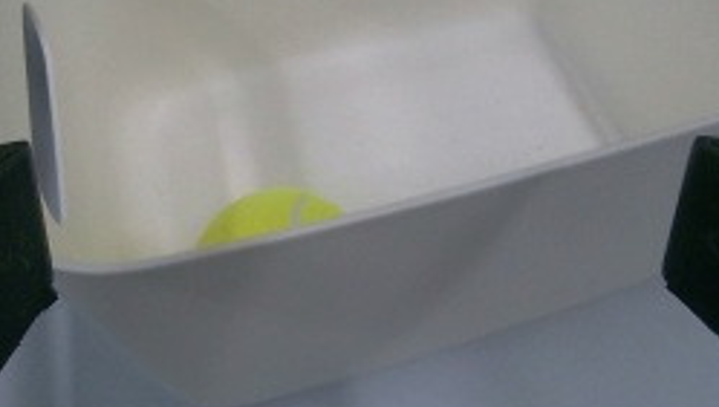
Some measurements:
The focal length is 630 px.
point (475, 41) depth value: 34.2 cm
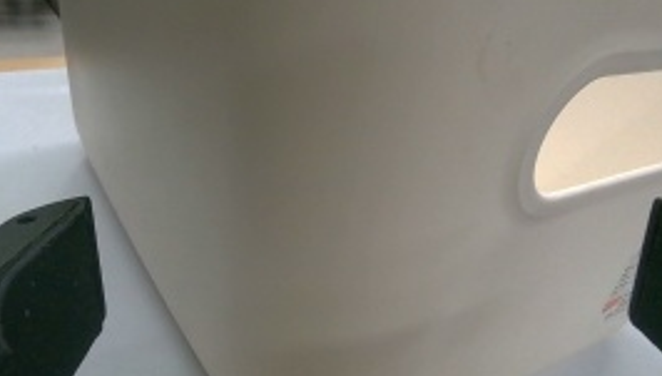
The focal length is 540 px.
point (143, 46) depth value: 14.7 cm
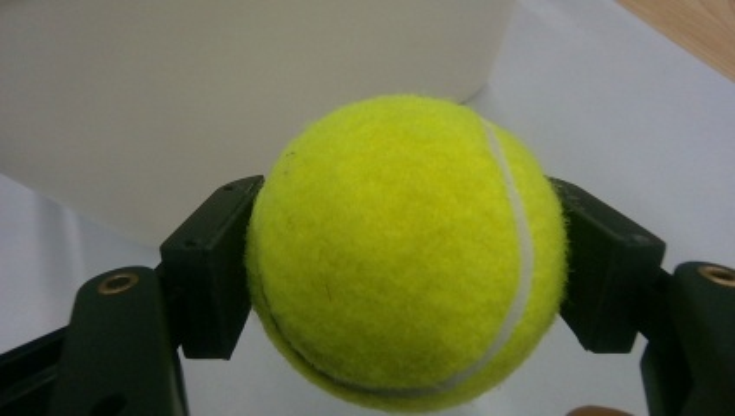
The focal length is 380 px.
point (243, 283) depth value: 8.6 cm
